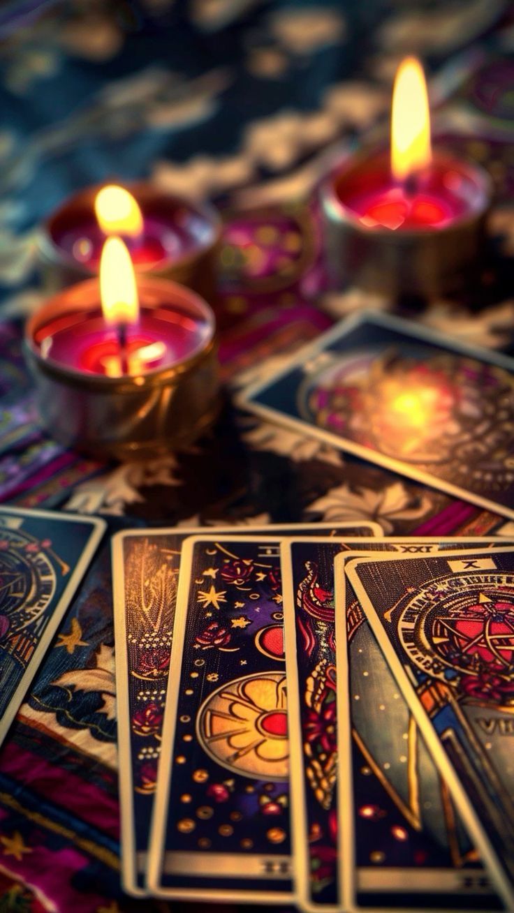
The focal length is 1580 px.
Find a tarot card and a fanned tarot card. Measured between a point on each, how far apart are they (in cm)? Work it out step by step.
Tarot card: at (151, 664), depth ≈ 37.0 cm
Fanned tarot card: at (225, 731), depth ≈ 35.5 cm
Difference in the image plane ≈ 2.2 cm
Depth difference = 37.0 − 35.5 = 1.5 cm
Straight-line distance = √(difference in the image plane² + depth difference²) = √(2.2² + 1.5²) = 2.7 cm
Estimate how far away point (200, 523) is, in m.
0.410
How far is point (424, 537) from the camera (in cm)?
39.9
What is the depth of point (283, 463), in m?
0.428
